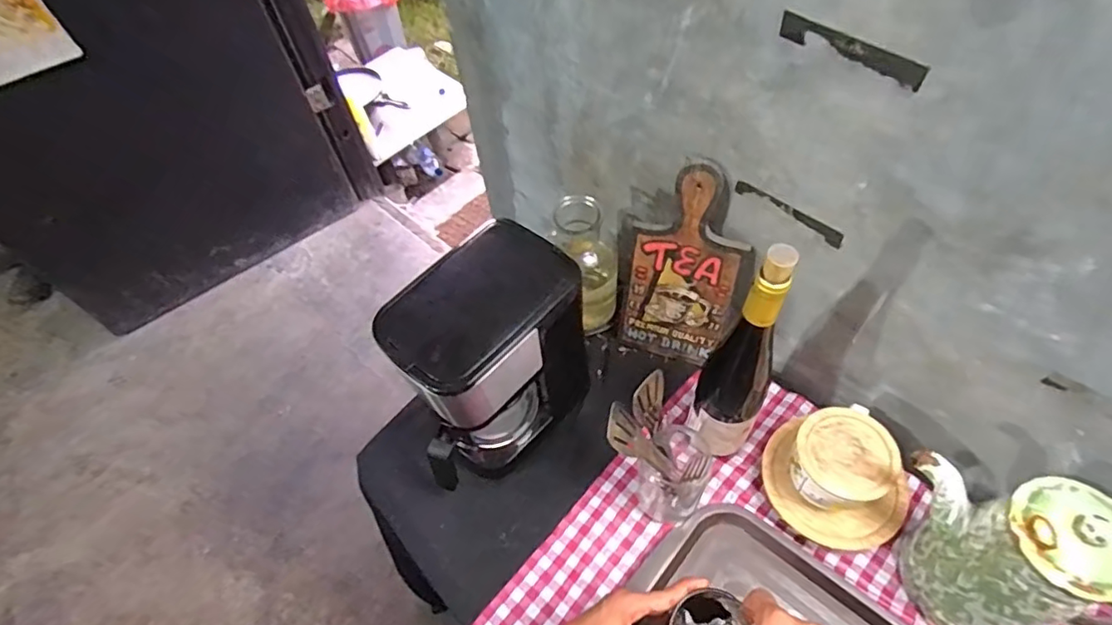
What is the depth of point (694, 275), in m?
0.721
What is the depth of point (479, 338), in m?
0.612
